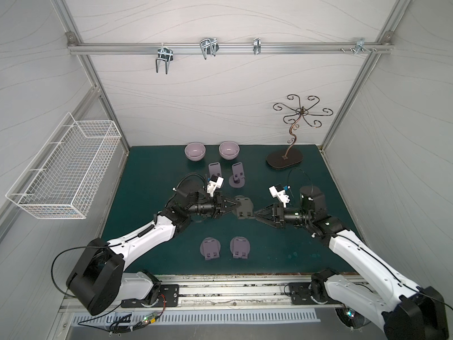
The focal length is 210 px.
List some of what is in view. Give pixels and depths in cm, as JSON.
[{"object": "brown metal jewelry stand", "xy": [284, 158], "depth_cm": 117.2}]
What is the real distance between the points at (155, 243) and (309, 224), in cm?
44.3
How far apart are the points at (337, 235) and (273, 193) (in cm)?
23.8
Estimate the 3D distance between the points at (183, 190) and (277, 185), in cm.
33.9
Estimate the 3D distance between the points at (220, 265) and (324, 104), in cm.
92.7
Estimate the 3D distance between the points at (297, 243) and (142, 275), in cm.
61.6
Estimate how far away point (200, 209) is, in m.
0.676
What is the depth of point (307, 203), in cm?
62.5
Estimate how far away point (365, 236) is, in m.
0.951
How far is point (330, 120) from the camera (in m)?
1.140
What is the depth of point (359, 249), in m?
0.508
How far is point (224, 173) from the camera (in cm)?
103.2
